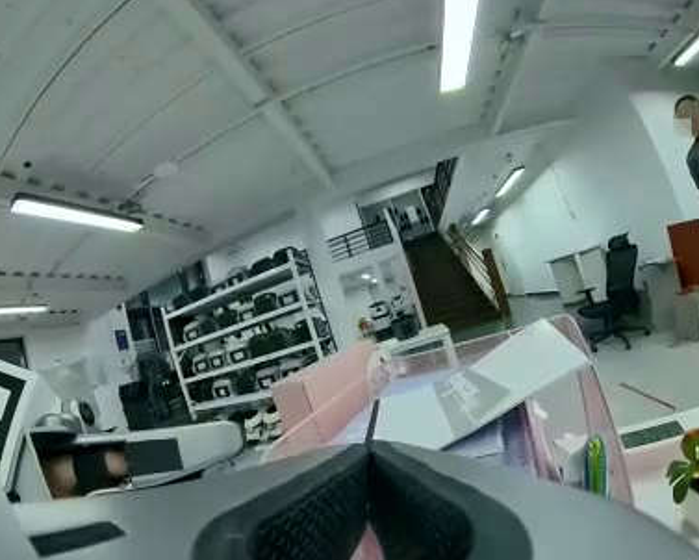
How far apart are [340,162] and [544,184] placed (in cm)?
316.4

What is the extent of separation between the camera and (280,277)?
3145 millimetres

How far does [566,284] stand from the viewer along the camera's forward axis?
331.6 cm

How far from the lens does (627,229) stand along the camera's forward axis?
92.43 inches

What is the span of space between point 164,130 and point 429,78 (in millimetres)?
2199

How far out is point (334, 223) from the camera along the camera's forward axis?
6253 millimetres

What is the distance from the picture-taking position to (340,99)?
2.188 metres

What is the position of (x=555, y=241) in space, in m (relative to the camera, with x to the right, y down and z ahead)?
(3.290, -0.670, 3.833)

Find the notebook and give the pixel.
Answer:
(497, 371)

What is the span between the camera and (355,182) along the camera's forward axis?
3.276 m

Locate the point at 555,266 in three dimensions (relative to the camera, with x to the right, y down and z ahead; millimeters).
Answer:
(2952, -248, 3437)

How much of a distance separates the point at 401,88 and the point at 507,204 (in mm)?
3769

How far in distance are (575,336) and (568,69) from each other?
347.2cm

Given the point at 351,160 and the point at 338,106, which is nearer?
the point at 338,106

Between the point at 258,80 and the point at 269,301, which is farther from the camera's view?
the point at 269,301

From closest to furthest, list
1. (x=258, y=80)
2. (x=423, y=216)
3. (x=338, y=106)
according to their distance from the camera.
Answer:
(x=258, y=80) < (x=338, y=106) < (x=423, y=216)

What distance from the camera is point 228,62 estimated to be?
4.438ft

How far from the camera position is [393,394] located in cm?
38.4
